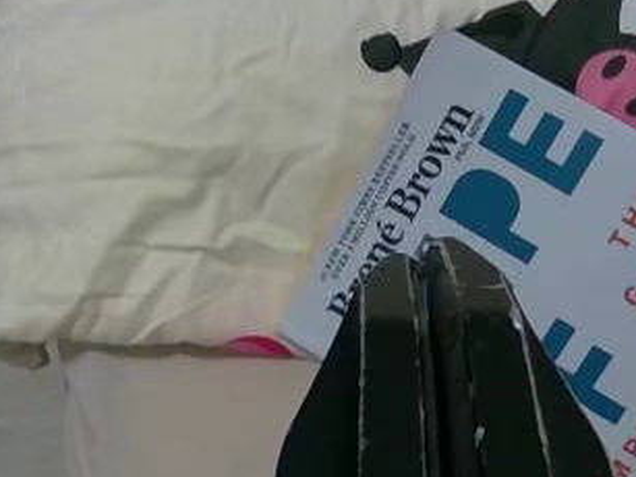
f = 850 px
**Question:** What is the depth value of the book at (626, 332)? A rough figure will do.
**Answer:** About 0.31 metres

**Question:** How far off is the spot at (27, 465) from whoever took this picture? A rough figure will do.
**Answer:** About 0.81 metres

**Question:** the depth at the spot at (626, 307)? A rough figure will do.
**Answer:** About 0.31 metres

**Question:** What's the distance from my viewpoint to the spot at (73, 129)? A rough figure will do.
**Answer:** About 0.37 metres

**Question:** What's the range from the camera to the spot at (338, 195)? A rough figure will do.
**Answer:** About 0.35 metres

